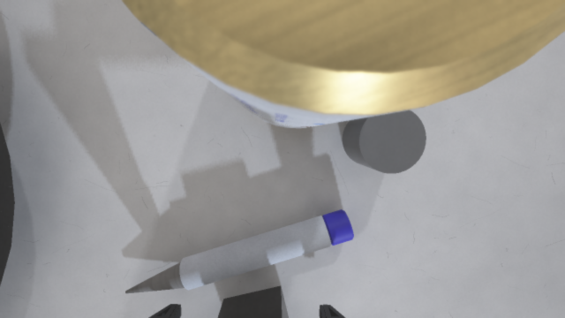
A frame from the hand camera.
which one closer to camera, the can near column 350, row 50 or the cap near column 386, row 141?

the can

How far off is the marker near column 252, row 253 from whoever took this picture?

approximately 12.8 cm

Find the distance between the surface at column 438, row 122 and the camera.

approximately 13.9 cm

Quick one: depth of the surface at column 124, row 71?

approximately 13.3 cm

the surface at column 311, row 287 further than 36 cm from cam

no

